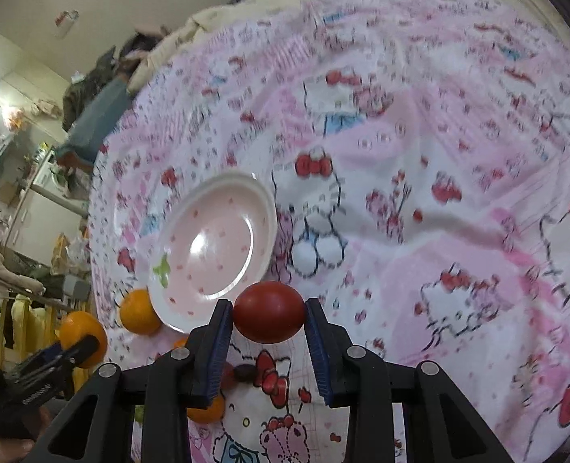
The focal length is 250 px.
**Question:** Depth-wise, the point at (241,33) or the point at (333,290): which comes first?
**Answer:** point at (333,290)

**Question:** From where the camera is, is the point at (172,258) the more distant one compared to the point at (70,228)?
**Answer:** no

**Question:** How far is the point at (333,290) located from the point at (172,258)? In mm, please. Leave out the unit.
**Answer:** 226

